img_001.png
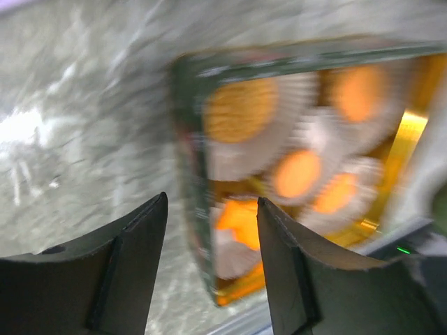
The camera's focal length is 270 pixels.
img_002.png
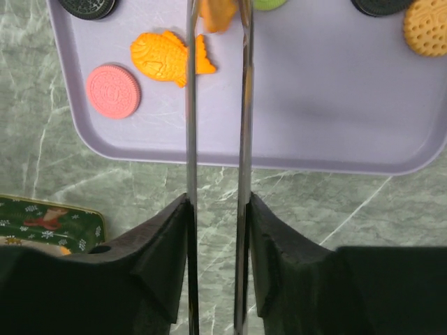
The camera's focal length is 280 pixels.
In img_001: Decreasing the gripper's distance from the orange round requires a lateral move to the right.
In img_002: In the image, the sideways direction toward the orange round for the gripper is right.
